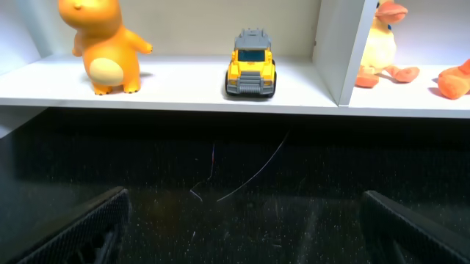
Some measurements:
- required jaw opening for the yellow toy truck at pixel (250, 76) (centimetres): 5.4
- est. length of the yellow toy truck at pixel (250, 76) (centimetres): 7.9
